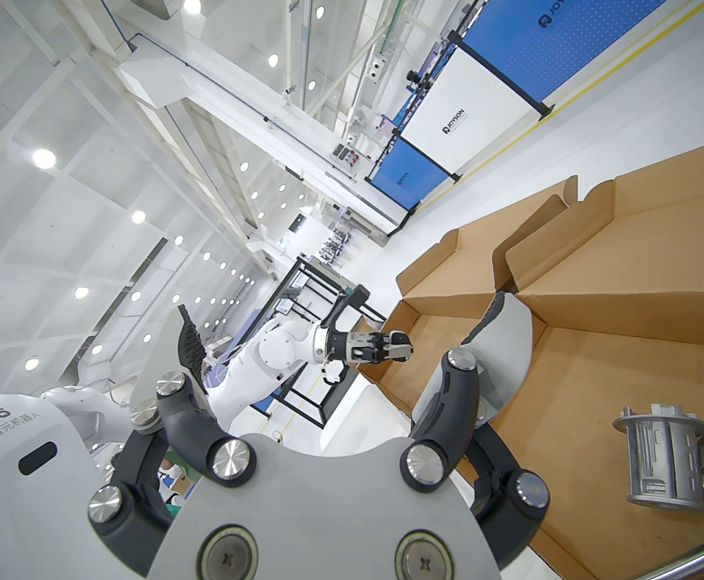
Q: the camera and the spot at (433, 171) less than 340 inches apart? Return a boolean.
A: true
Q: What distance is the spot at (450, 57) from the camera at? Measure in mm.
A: 2631
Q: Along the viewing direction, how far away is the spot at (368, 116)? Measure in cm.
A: 477.3
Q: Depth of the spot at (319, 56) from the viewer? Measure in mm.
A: 4299
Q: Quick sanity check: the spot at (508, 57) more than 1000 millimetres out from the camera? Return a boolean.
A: true
